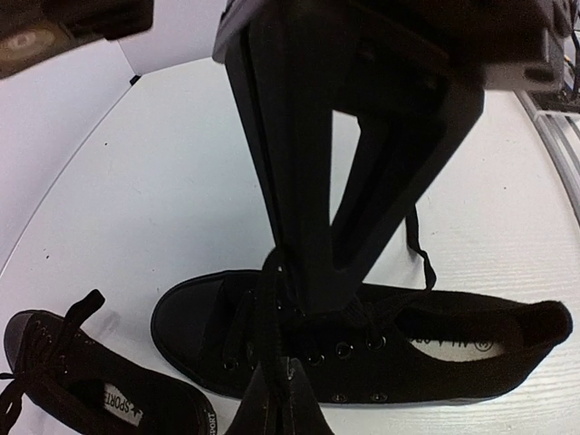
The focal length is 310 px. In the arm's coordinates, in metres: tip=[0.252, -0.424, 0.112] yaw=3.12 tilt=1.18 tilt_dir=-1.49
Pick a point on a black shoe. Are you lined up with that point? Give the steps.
Black shoe: at (401, 346)
Going straight down, the gripper lands at: (322, 400)
Offset right in the image ≈ 0.046 m
Offset up in the image ≈ 0.014 m
Image right, in the arm's axes = (cos(yaw), sin(yaw)) = (cos(3.12), sin(3.12)) = (-1.000, 0.022)
Image up, in the arm's axes = (-sin(yaw), cos(yaw)) = (-0.022, -1.000)
Move = offset right × image right + offset up × image up = 0.046 × (-1.000, 0.022) + 0.014 × (-0.022, -1.000) = (-0.046, -0.013) m
New position = tip + move = (0.252, -0.424) + (-0.046, -0.013) = (0.206, -0.437) m
Distance to move = √((-0.046)² + (-0.013)²) = 0.048 m
Lined up (within 0.02 m)? 0.048 ≥ 0.02, so no
